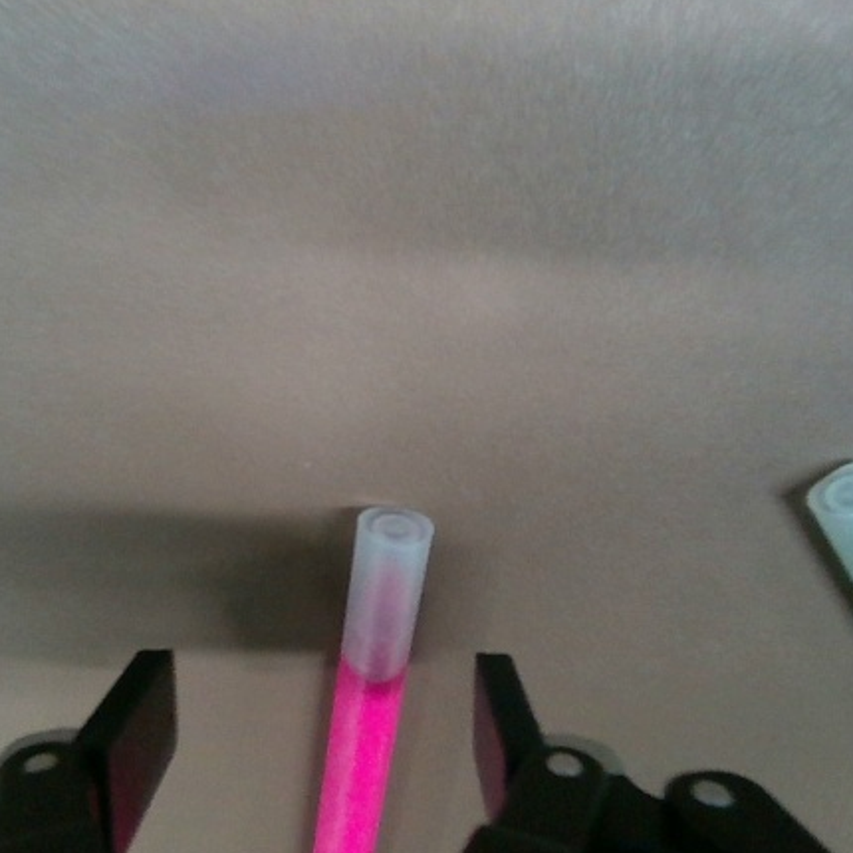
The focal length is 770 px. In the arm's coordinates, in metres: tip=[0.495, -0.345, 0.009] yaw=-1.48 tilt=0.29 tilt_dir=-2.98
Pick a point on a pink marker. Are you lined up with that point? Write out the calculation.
Pink marker: pixel (362, 780)
Spot straight below the gripper: (324, 681)
Gap right in the picture ~ 0.008 m
Gap up in the picture ~ -0.024 m
Picture right, in the arm's axes = (cos(yaw), sin(yaw)) = (cos(-1.48), sin(-1.48)) = (0.091, -0.996)
Picture up, in the arm's axes = (-sin(yaw), cos(yaw)) = (0.996, 0.091)
Move = gap right * picture right + gap up * picture up = 0.008 * (0.091, -0.996) + (-0.024) * (0.996, 0.091) = (-0.023, -0.010) m
Target = tip + move = (0.495, -0.345) + (-0.023, -0.010) = (0.472, -0.355) m
Distance to move = sqrt((-0.023)**2 + (-0.010)**2) = 0.025 m
Lined up (within 0.02 m)? 0.025 >= 0.02, so no
